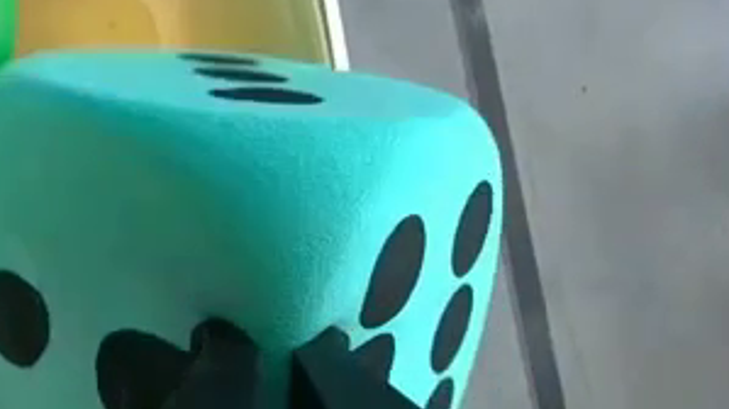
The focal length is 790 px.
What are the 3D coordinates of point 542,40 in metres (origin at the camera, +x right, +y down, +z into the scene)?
(0.386, -0.366, 1.908)

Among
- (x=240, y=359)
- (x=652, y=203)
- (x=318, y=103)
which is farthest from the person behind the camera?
(x=652, y=203)

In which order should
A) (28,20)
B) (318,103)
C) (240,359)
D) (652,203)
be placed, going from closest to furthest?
(240,359), (318,103), (28,20), (652,203)

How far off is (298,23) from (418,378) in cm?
12.4

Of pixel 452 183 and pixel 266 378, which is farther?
pixel 452 183

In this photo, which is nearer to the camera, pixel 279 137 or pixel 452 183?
pixel 279 137

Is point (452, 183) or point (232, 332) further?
point (452, 183)

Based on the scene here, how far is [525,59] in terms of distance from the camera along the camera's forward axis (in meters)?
1.85

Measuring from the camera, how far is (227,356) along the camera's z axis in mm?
92

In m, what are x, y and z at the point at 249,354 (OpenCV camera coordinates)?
(-0.014, 0.018, 0.094)

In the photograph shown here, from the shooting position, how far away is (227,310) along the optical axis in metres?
0.10

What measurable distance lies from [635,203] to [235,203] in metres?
1.96

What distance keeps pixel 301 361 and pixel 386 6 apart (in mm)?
1597

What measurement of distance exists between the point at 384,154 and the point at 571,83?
190.3cm

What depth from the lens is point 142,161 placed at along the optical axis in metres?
0.10

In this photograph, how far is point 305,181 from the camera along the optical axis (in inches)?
3.87

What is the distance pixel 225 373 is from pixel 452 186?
0.162 feet

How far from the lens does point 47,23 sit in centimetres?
22.0

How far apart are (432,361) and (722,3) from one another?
2580mm

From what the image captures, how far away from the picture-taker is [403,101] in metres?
0.12

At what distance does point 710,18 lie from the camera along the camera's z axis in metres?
2.40

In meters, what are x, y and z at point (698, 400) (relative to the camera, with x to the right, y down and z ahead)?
(0.724, 0.437, 1.900)

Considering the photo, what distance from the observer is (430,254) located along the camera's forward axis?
0.12 m
